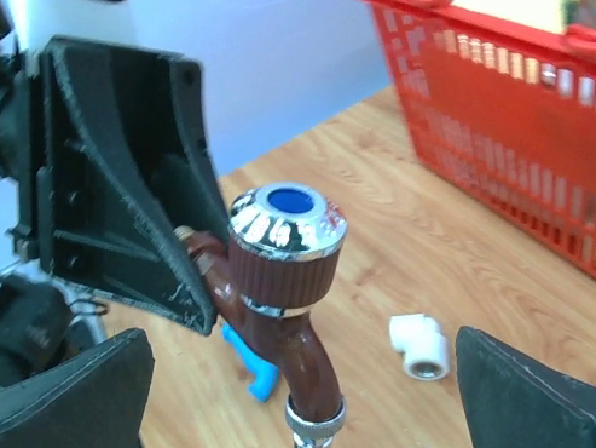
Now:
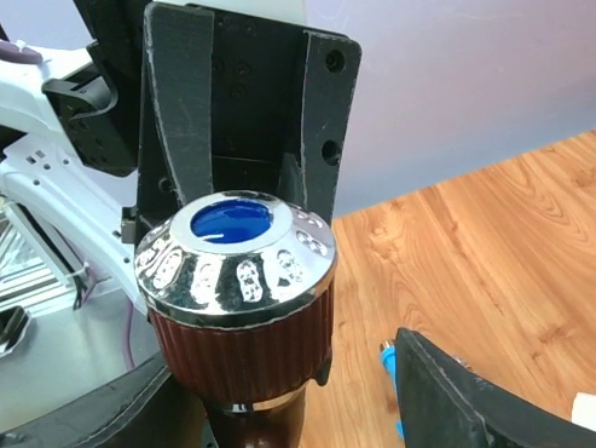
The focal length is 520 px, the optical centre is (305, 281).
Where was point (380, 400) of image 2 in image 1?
[230, 371]
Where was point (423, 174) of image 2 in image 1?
[228, 160]
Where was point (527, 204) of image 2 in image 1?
[324, 170]
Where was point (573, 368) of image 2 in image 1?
[386, 300]
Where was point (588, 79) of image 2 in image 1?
[352, 55]
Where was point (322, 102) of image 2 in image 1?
moved
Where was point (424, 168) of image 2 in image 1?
[228, 154]
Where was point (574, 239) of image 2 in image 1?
[367, 193]
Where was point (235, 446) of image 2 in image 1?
moved
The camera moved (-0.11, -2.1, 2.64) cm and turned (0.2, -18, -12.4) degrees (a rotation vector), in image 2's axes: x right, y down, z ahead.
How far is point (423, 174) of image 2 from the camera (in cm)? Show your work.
Match in image 1: (228, 160)
Lens distortion: small
Corrected for the turn = (228, 160) rotated by (-0.2, 18, 12.4) degrees = (420, 165)
Disparity in y = 165 − 174 = -9 px, too small to triangulate
Estimated depth ≈ 79.2 cm
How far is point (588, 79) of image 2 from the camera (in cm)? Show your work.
Match in image 1: (352, 55)
Lens distortion: small
Corrected for the turn = (352, 55) rotated by (-0.2, 18, 12.4) degrees = (580, 71)
Disparity in x = 580 − 588 = -8 px, too small to triangulate
Estimated depth ≈ 73.3 cm
